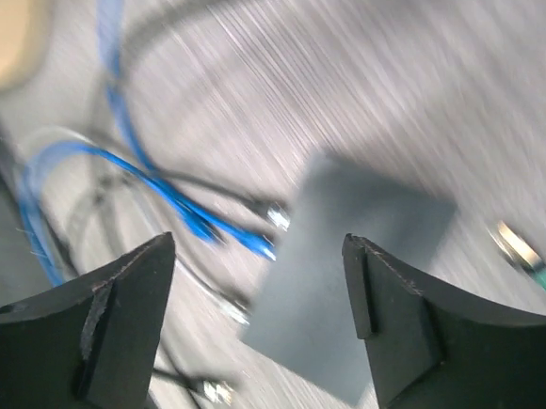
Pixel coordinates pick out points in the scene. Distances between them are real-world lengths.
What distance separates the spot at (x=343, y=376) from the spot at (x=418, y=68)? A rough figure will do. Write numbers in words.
twenty-two centimetres
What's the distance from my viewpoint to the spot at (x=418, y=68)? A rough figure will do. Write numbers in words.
twenty-five centimetres
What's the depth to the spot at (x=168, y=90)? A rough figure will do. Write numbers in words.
thirty-two centimetres
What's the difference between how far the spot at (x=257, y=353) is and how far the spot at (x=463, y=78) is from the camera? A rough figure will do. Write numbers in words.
seven centimetres
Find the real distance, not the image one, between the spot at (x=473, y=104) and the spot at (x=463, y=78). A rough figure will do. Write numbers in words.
two centimetres
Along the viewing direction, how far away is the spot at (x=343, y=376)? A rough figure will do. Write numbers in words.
twenty-six centimetres
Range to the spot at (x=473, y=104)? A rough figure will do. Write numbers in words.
twenty-four centimetres
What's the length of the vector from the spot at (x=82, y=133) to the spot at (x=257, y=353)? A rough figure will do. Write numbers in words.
twenty-seven centimetres
